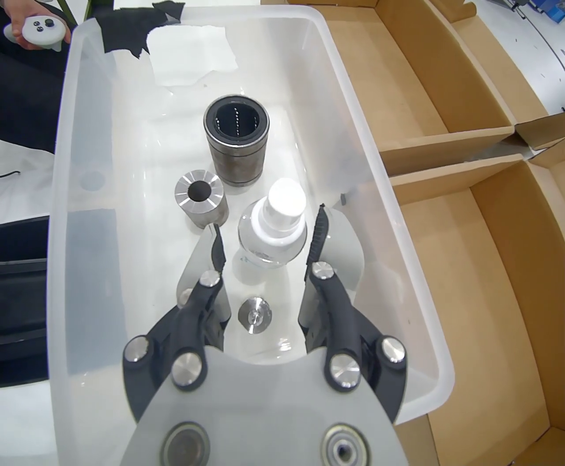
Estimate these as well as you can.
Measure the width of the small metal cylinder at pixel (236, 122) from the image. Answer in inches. The small metal cylinder at pixel (236, 122): about 1.9 inches.
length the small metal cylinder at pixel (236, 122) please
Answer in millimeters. 79 millimeters, roughly.
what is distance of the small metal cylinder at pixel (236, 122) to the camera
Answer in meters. The small metal cylinder at pixel (236, 122) sits about 0.182 meters away.
